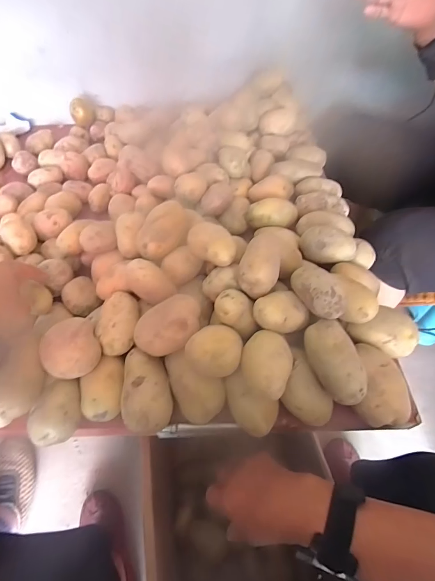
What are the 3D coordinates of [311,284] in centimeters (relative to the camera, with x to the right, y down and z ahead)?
(10.2, -0.7, 32.8)

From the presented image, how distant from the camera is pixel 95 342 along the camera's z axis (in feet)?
1.12

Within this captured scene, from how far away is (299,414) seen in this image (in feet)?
1.06

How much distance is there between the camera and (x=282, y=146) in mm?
637

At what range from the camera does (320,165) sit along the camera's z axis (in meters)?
0.60

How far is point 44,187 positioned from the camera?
60.3 centimetres

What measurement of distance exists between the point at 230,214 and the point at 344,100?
54.1 cm

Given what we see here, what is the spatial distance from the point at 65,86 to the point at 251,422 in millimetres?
857

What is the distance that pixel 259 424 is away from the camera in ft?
1.06

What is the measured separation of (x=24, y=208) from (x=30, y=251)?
0.449 ft

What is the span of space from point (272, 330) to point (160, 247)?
177 mm

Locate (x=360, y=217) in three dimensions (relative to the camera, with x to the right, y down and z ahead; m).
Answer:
(0.389, -0.199, 0.818)

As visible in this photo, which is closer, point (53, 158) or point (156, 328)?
point (156, 328)

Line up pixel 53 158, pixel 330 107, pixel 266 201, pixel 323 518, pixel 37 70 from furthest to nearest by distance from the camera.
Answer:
pixel 330 107 > pixel 37 70 > pixel 53 158 > pixel 266 201 > pixel 323 518

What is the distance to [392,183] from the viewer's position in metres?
0.72

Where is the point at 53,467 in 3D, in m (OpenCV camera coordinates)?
(-0.373, 0.403, 0.687)

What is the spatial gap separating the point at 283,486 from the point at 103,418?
202 millimetres

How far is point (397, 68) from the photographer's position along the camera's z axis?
0.67 metres

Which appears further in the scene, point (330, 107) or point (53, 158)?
point (330, 107)

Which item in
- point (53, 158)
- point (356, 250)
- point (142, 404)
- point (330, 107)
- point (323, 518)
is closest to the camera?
point (323, 518)

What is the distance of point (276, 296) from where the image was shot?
1.104 ft

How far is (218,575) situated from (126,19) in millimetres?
1105

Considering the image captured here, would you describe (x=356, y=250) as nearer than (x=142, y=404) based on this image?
No
